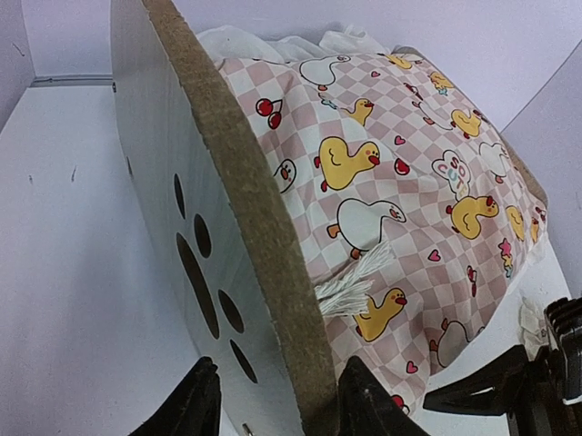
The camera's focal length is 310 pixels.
Between the spot at pixel (203, 284) and the spot at pixel (84, 183), which is at greater depth?
[A] the spot at pixel (203, 284) [B] the spot at pixel (84, 183)
-> B
Between the headboard seen at (265, 227) and the spot at pixel (453, 109), which is at greater depth?
[A] the spot at pixel (453, 109) [B] the headboard seen at (265, 227)
-> A
Between the spot at pixel (356, 93) and the spot at pixel (488, 346), which is at greater depth?
[A] the spot at pixel (488, 346) [B] the spot at pixel (356, 93)
-> A
Between the spot at pixel (520, 52) and the spot at pixel (406, 80), which is at greater depth?
[A] the spot at pixel (520, 52) [B] the spot at pixel (406, 80)
-> A
Any idea how far the headboard seen at (265, 227) is from the spot at pixel (520, 52)?
[A] 41.4 centimeters [B] 79.6 centimeters [C] 21.5 centimeters
-> B
Using depth, how far is the spot at pixel (488, 346) from the spot at pixel (203, 284)?
[A] 20.4 centimeters [B] 44.0 centimeters
-> B
How far does the spot at pixel (356, 93) sit from the spot at pixel (84, 183)?
[A] 6.7 centimeters [B] 11.3 centimeters [C] 32.0 centimeters [D] 19.0 centimeters
-> C
